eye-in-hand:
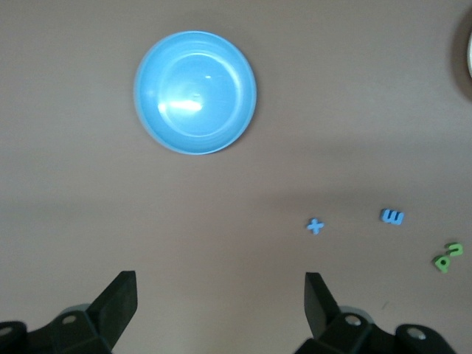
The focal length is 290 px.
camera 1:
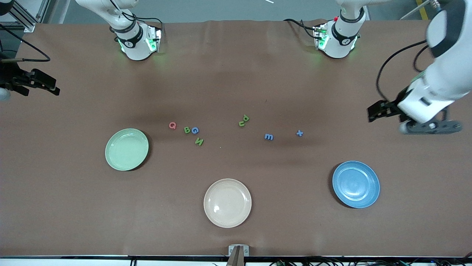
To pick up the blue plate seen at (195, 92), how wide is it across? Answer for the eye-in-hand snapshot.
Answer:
8.0in.
